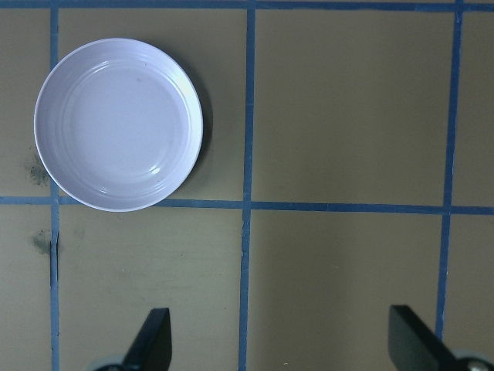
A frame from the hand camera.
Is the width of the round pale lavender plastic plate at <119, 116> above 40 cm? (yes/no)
No.

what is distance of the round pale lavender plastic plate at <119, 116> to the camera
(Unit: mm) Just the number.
432

